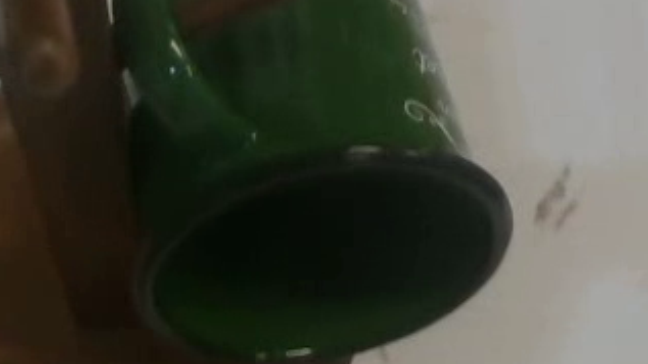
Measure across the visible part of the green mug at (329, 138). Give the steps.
True size: about 7.5 cm
Endpoints: (131, 155), (459, 128)
Size in pixels = sqrt((459 - 131)^2 + (155 - 128)^2) = 329 px
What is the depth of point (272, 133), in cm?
26.2
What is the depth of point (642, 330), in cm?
40.0
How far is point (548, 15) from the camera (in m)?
0.445
